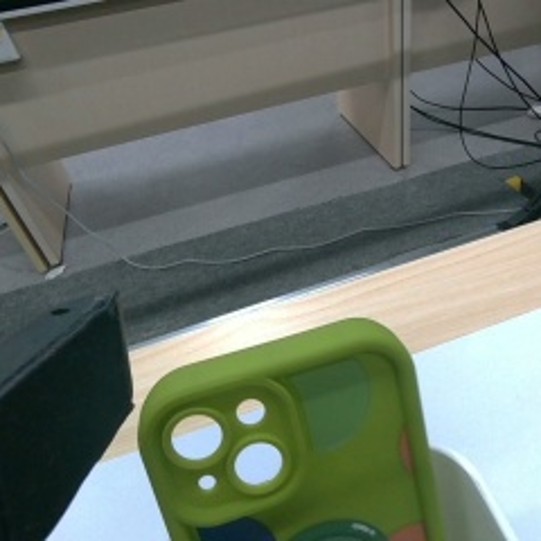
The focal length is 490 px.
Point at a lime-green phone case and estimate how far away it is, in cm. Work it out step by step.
Location: (300, 467)
Opposite edges: (140, 430), (422, 430)
Apparent span = 422 - 140 = 282 px
True span ≈ 7.6 cm
Depth = focal length * true span / apparent span = 490 * 7.6 / 282 = 13.2 cm
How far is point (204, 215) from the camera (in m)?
1.650
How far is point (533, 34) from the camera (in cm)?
159.1
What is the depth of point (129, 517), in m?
0.244
